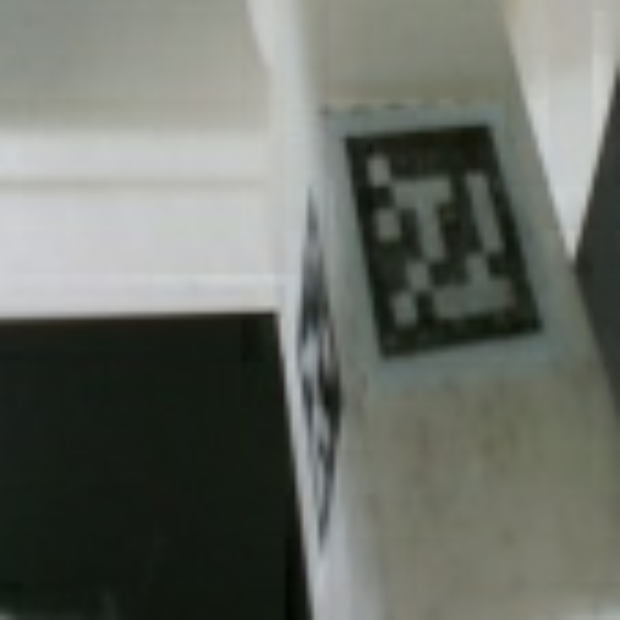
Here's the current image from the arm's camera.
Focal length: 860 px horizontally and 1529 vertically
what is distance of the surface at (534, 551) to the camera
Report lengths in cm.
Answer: Around 9.0cm.
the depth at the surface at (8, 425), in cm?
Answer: Around 23.9cm.
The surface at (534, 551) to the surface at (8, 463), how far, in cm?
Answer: Around 18.8cm.
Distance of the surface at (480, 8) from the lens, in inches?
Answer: Around 4.8in.
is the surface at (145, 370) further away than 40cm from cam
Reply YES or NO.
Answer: NO.
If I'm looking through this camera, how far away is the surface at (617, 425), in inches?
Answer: Around 3.8in.
